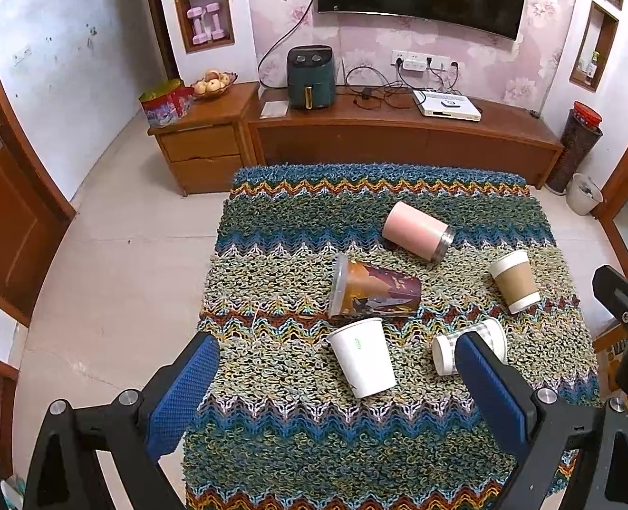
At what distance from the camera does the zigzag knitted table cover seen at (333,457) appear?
Roughly 29.9 centimetres from the viewpoint.
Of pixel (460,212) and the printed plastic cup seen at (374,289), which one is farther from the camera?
It's pixel (460,212).
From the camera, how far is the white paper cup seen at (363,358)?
It's 31.3 centimetres away.
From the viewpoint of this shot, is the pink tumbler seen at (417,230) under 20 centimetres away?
No.
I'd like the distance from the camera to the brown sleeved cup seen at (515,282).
Estimated at 35.3 centimetres.
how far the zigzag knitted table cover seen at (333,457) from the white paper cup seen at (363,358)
About 14.0 centimetres, straight-line.
